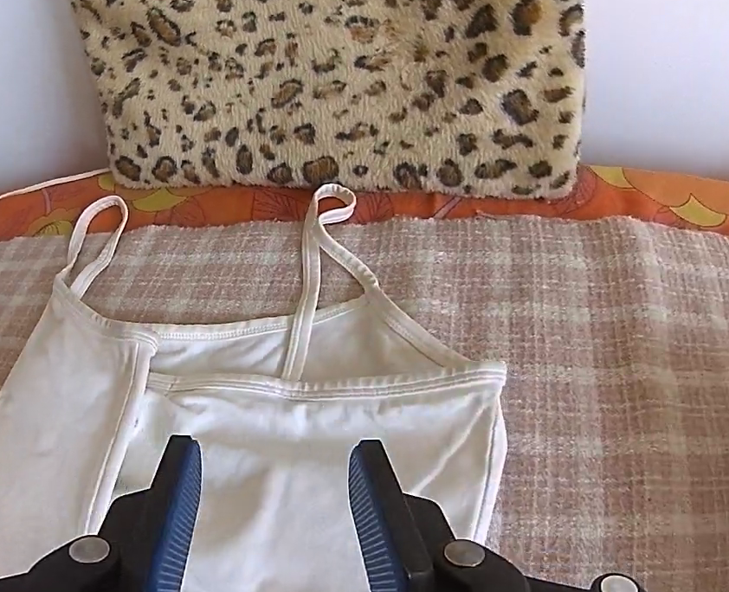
Prompt: Distance of pixel (235, 125) from the lens, in millimetres? Answer in JSON.
Response: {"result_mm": 361}

Prompt: What's the distance to the checked blanket at pixel (653, 333) from the camera position, in millimetres? Answer in JSON.
Response: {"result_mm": 260}

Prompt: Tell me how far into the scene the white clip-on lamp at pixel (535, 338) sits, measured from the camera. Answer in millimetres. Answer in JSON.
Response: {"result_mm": null}

